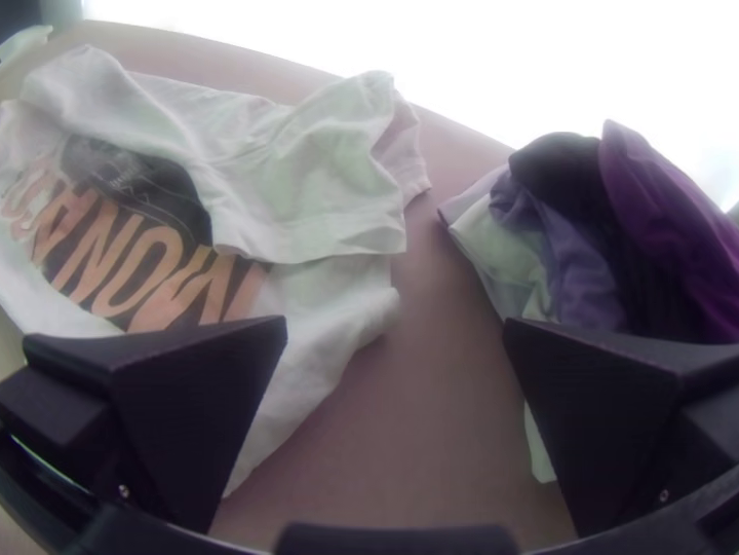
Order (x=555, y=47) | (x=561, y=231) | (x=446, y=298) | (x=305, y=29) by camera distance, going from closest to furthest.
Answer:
(x=561, y=231), (x=446, y=298), (x=555, y=47), (x=305, y=29)

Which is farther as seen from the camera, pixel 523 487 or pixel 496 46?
pixel 496 46

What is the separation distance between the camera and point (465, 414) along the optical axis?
0.802 ft

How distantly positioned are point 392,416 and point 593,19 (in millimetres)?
576

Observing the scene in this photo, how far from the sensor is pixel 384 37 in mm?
484

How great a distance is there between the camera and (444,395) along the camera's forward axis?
25.0cm

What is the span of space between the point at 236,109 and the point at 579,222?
33.9 centimetres

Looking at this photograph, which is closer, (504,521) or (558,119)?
(504,521)

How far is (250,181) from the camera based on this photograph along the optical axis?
285 mm

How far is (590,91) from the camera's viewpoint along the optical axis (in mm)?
429

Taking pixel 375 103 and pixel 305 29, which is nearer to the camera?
pixel 375 103

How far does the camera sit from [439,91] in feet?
1.556

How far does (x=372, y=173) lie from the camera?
282 millimetres

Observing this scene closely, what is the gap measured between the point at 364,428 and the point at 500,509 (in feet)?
0.400

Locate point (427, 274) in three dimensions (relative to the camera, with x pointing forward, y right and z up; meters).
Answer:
(0.299, 0.049, 0.002)

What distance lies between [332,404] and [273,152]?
211 millimetres

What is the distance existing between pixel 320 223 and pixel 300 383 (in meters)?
0.126

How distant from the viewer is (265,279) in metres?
0.268

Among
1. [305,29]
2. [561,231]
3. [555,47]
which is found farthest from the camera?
[305,29]

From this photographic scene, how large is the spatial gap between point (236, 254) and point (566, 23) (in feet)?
1.769

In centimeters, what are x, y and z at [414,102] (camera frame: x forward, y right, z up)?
(44.5, 6.0, 24.2)

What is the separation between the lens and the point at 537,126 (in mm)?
518

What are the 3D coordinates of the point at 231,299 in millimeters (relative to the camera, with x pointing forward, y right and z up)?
(254, -105, -19)
